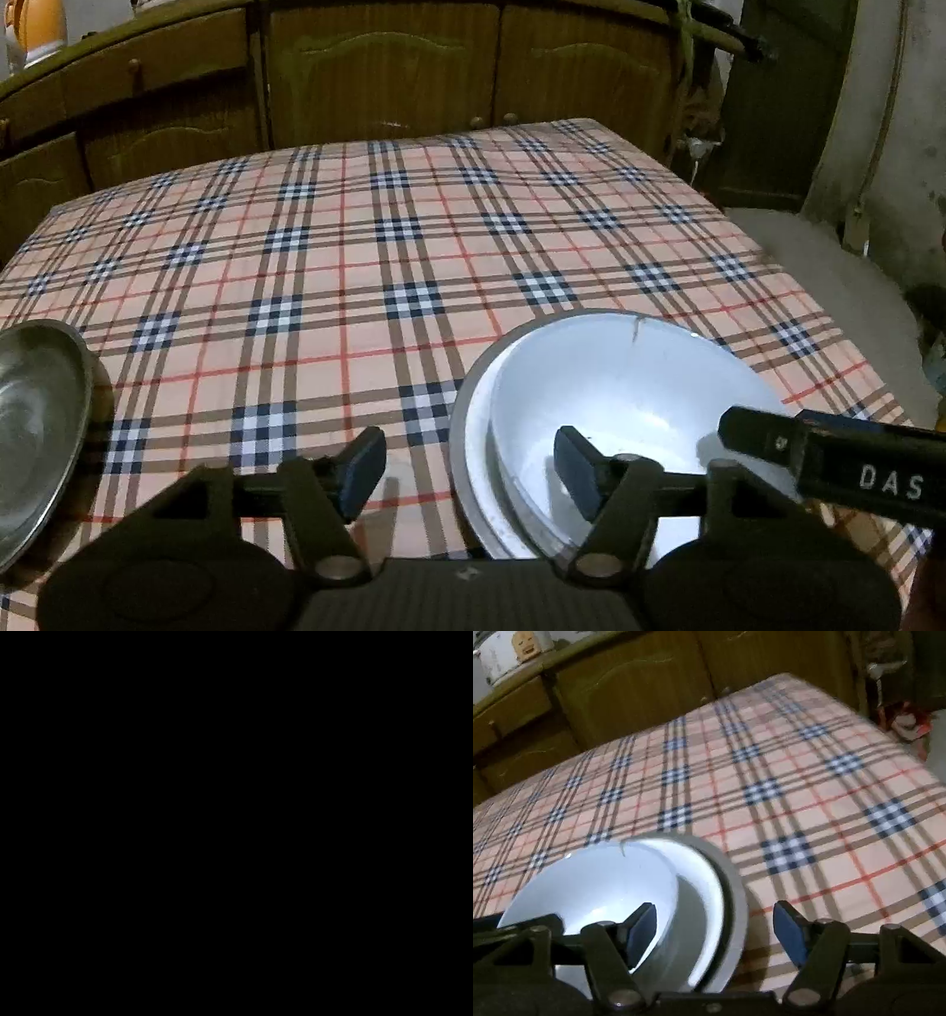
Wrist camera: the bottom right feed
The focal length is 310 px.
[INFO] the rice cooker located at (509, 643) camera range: 26.6 inches
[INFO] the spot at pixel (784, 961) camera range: 7.1 inches
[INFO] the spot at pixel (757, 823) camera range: 11.4 inches
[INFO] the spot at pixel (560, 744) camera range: 29.9 inches
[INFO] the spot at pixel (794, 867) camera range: 9.2 inches
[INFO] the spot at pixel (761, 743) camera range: 16.3 inches
